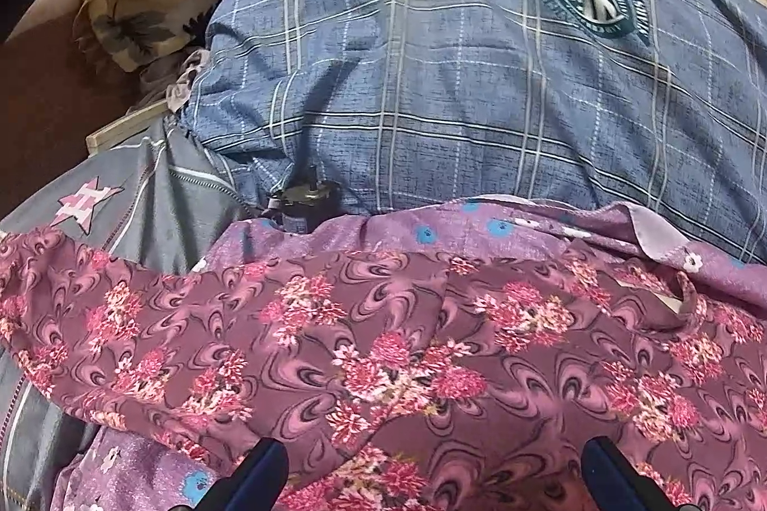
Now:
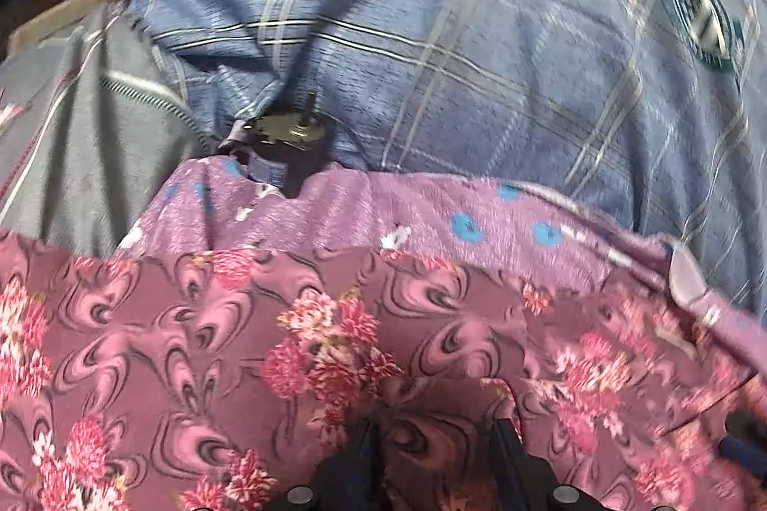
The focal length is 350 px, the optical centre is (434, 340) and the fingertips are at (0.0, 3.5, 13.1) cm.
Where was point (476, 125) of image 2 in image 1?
[433, 161]
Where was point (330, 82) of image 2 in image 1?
[326, 156]
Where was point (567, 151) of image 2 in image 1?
[509, 158]
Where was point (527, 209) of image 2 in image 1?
[484, 213]
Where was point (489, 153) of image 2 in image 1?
[450, 180]
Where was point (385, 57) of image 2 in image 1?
[357, 130]
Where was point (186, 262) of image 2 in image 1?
[229, 271]
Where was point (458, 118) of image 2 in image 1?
[418, 160]
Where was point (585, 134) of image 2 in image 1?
[518, 138]
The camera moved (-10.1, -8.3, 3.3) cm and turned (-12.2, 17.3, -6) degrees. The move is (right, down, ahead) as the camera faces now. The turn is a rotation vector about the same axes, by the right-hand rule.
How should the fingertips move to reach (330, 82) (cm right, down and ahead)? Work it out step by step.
Match in image 1: (326, 156)
Lens distortion: noticeable, but triangulation still works here
Without the rotation = (326, 156) rotated by (12.2, -17.3, 6) degrees = (194, -19)
Disparity in x = 194 - 330 = -136 px
Pixels from centre = 194 - 434 = -240 px
Depth = (focal length * move right - pixels from centre * move ahead) / disparity = (350 * (-10.1) - (-240) * 3.3) / (-136) = (-3535 - (-792)) / (-136) = -2743 / (-136) = 20.2 cm
Right of the camera ≈ -7.8 cm
Down from the camera ≈ -19.5 cm
From the fingertips = (right, down, depth) - fingertips = (-7.8, -19.5, 20.2) - (0.0, 3.5, 13.1) = (-7.8, -23.0, 7.1) cm
Between the fingers? no
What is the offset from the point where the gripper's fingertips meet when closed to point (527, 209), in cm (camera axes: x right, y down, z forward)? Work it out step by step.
Match in image 1: (484, 213)
Lens distortion: small
Without the rotation = (484, 213) rotated by (12.2, -17.3, 6) degrees = (396, 121)
Disparity in x = 396 - 527 = -131 px
Pixels from centre = 396 - 434 = -38 px
Depth = (focal length * move right - pixels from centre * move ahead) / disparity = (350 * (-10.1) - (-38) * 3.3) / (-131) = (-3535 - (-125.4)) / (-131) = -3409.6 / (-131) = 26.0 cm
Right of the camera ≈ 7.4 cm
Down from the camera ≈ -10.6 cm
From the fingertips = (right, down, depth) - fingertips = (7.4, -10.6, 26.0) - (0.0, 3.5, 13.1) = (7.4, -14.1, 12.9) cm
Between the fingers? no
